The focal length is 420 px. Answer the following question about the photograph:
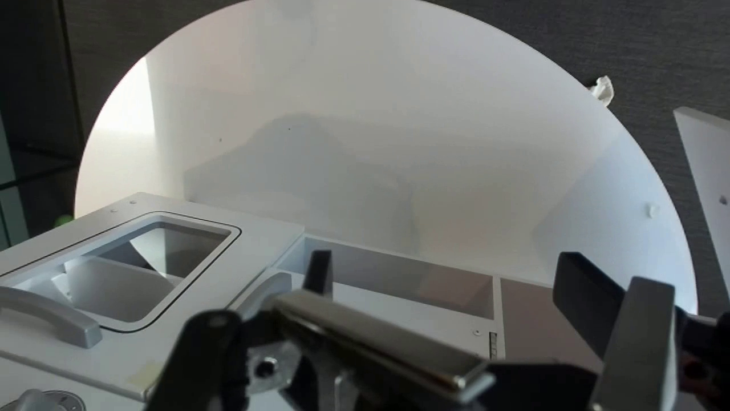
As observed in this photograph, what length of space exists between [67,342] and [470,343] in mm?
331

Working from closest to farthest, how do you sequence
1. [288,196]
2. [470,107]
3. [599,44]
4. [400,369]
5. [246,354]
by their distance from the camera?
[400,369] → [246,354] → [470,107] → [288,196] → [599,44]

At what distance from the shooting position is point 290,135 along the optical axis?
0.579 m

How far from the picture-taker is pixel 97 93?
4.892 ft

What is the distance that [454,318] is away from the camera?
399mm

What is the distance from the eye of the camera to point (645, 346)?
0.094 m

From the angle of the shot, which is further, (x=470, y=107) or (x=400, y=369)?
(x=470, y=107)

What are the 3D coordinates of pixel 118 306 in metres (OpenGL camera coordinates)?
(-0.259, -0.103, -0.438)

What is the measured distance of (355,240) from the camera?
0.599m

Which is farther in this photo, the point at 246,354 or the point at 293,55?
the point at 293,55

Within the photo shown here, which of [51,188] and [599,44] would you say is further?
[51,188]

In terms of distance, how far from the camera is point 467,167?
1.724 ft

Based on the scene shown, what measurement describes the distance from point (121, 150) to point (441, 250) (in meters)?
0.521

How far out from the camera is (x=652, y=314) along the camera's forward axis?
0.106 m

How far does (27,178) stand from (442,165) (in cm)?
160.7

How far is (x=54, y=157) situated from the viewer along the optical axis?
1.625 m

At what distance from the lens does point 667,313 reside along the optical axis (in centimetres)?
10.6

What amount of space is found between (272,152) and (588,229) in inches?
16.75

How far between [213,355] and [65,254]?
0.427m

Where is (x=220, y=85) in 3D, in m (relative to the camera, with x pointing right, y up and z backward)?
(-0.202, 0.170, -0.579)

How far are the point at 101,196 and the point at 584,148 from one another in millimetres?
742

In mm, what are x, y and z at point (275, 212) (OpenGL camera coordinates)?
(-136, -6, -625)

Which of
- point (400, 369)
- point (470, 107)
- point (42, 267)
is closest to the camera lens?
point (400, 369)
